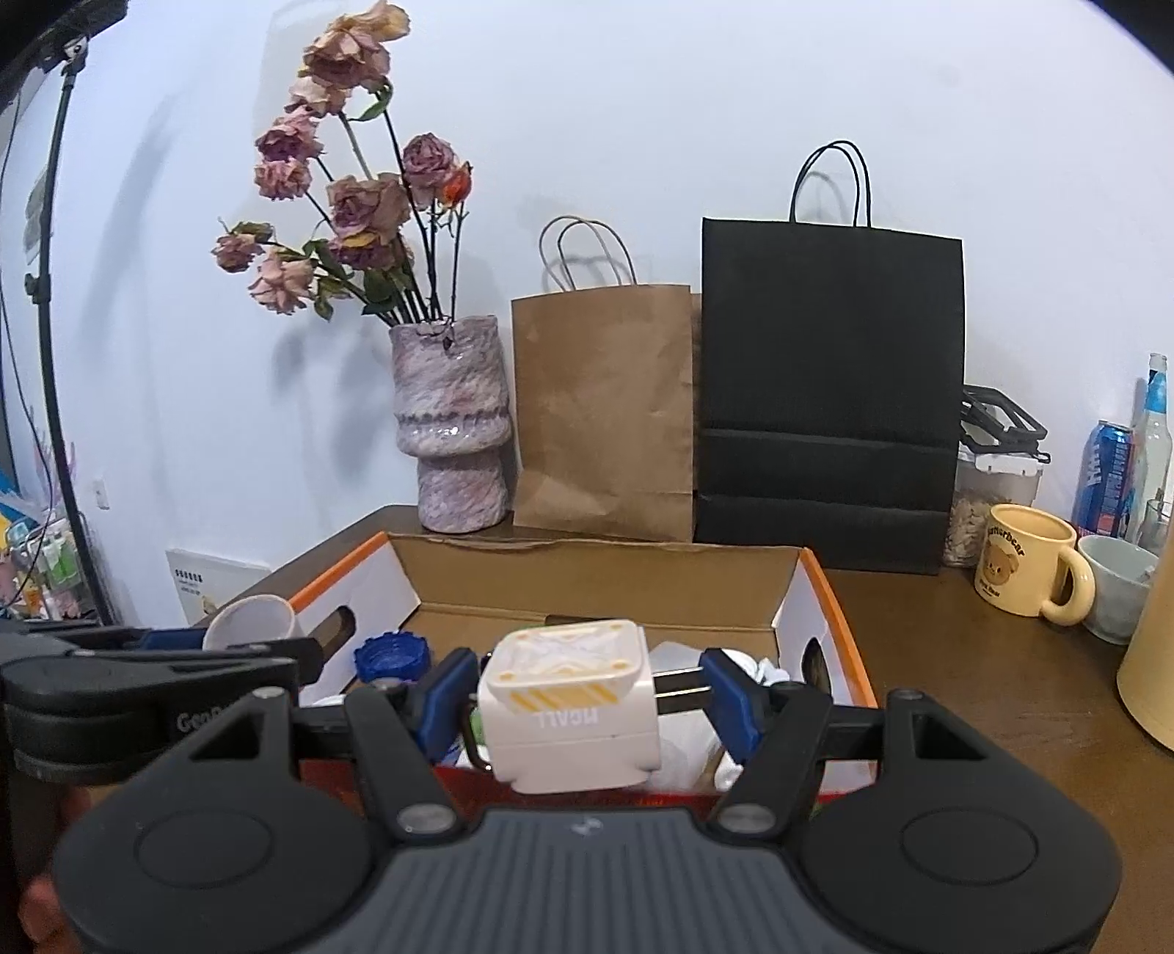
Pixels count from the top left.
Would the lens need a shorter focus distance for the white cube charger seen at 564,697 than for the stone vase seen at 450,389?
A) no
B) yes
=> B
Does the right half of the photo contain more or less of the blue lid seen at 401,654 than the left half?
A) less
B) more
=> A
After turning the picture upside down, would the stone vase seen at 450,389 end up nearer the bottom edge than the white cube charger seen at 564,697?
A) yes
B) no
=> A
Would the white cube charger seen at 564,697 need a longer hook than the stone vase seen at 450,389 to pull it in to the camera?
A) no
B) yes
=> A
